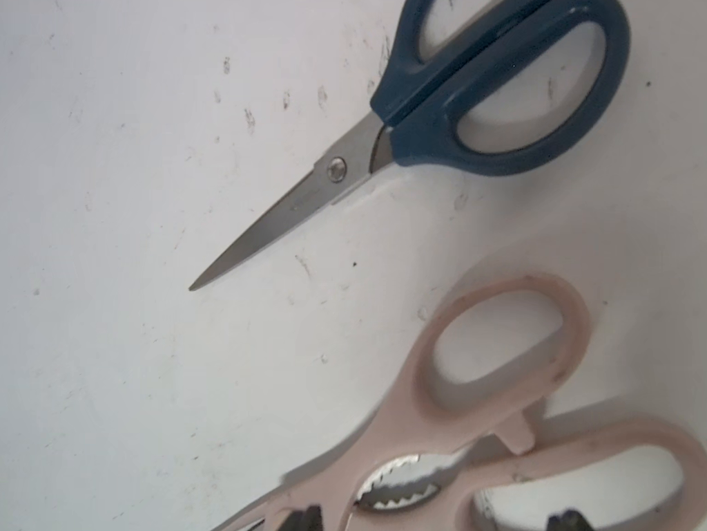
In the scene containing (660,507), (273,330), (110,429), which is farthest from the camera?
(110,429)

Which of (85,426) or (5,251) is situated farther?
(5,251)

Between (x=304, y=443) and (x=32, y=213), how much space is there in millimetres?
189

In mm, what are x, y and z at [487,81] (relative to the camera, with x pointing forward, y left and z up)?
(125, -38, 48)

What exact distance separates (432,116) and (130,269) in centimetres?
15.1

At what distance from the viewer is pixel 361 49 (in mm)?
158

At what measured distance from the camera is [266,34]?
0.18 metres

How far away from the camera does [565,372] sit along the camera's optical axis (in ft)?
0.37

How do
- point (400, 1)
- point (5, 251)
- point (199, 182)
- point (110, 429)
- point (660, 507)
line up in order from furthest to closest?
point (5, 251) → point (110, 429) → point (199, 182) → point (400, 1) → point (660, 507)

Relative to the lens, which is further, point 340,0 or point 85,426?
point 85,426

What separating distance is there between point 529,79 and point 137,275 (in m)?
0.17

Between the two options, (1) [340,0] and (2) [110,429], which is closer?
(1) [340,0]

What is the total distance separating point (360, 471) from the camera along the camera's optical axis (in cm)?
14.7

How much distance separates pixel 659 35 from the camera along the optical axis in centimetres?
10.8

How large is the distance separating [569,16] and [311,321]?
11.7 centimetres

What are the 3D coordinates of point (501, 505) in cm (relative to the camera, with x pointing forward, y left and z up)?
(12.6, -4.2, -6.4)

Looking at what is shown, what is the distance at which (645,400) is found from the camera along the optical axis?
105mm

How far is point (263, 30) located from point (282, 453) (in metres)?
0.14

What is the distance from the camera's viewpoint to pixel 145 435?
0.21m

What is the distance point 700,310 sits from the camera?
10.0cm

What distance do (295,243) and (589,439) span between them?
110mm

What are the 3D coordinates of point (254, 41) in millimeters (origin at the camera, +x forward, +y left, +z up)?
(185, 36, 79)

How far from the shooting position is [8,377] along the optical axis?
0.26 metres
